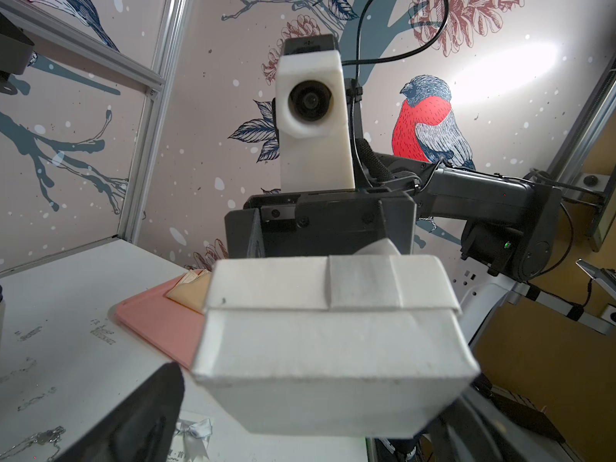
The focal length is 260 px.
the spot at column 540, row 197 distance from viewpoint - 13.4 inches
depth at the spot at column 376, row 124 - 25.6 inches
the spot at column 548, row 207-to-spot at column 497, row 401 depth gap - 14.7 inches
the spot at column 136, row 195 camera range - 29.1 inches
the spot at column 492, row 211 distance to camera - 13.0 inches
